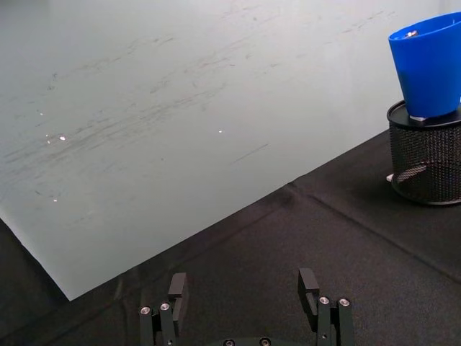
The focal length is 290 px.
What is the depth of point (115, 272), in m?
0.728
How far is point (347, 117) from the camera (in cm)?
83.2
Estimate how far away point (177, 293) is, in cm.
15.9
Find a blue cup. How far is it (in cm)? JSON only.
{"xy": [426, 47], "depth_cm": 24.4}
